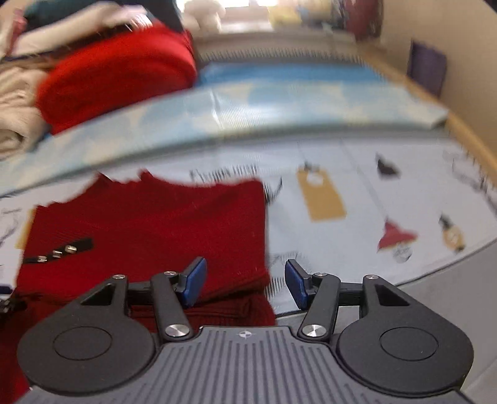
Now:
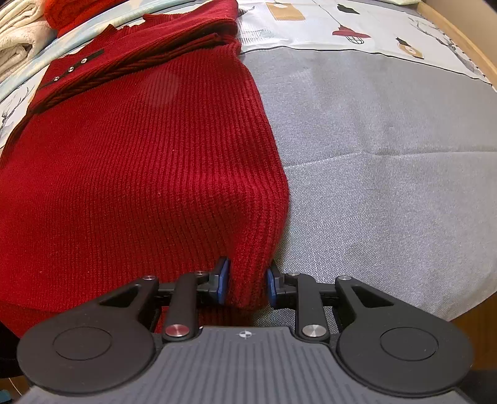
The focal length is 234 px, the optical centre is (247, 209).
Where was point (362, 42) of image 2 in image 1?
[409, 254]
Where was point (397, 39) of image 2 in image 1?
[440, 221]
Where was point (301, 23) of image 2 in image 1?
[343, 228]
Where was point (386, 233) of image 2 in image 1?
out of view
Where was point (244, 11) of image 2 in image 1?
[271, 197]
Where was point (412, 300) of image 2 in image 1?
out of view
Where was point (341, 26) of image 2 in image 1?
[386, 223]
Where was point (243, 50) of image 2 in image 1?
[274, 308]
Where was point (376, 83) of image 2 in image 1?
hidden
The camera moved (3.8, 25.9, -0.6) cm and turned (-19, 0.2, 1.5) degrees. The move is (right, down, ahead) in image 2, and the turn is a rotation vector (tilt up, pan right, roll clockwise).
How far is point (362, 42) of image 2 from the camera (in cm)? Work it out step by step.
Same point in image 1: (409, 254)
Lens distortion: too large to triangulate
Estimated depth ≈ 29.0 cm
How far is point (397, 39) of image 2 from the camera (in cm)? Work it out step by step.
Same point in image 1: (440, 221)
Lens distortion: too large to triangulate
Estimated depth ≈ 30.4 cm
